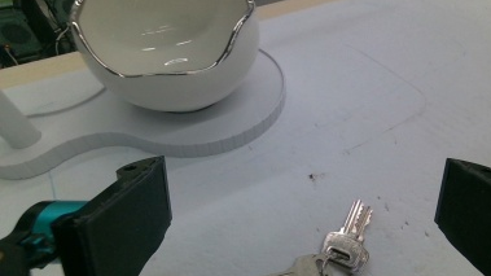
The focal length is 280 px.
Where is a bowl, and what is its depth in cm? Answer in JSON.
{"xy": [169, 47], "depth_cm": 26.0}
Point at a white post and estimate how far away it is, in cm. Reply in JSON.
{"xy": [20, 134], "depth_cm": 20.6}
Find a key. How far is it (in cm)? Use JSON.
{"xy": [310, 274], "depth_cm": 16.6}
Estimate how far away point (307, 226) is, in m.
0.192
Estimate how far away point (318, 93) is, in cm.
28.7
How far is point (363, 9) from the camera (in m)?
0.425
